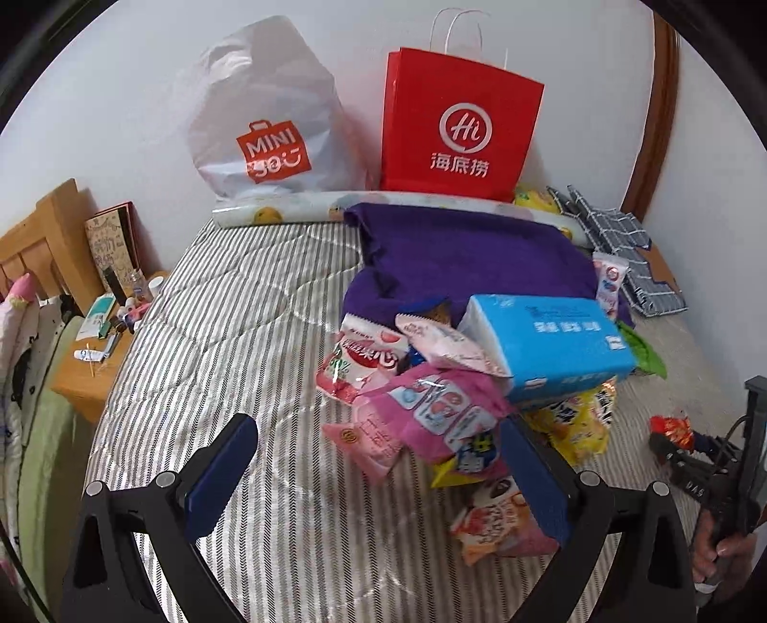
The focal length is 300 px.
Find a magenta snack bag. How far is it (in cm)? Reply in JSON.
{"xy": [430, 407], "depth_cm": 15.0}
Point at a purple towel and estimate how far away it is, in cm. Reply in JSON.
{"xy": [419, 254], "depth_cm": 34.9}
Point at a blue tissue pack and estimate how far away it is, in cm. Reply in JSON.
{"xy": [557, 347], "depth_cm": 18.6}
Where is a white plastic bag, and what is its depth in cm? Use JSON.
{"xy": [267, 131], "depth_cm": 29.9}
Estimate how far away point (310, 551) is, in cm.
13.6
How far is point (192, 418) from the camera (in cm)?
18.5
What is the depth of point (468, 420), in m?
0.14
